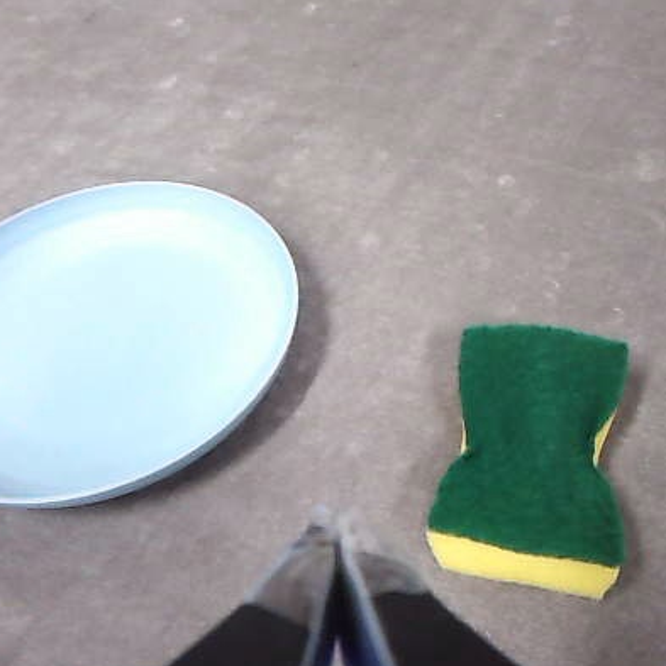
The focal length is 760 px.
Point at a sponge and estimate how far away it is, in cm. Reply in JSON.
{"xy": [522, 512], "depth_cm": 27.0}
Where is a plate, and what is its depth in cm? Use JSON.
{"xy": [90, 346], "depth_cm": 38.3}
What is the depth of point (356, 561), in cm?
11.0
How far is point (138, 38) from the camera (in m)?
0.573
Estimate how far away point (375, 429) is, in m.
0.339
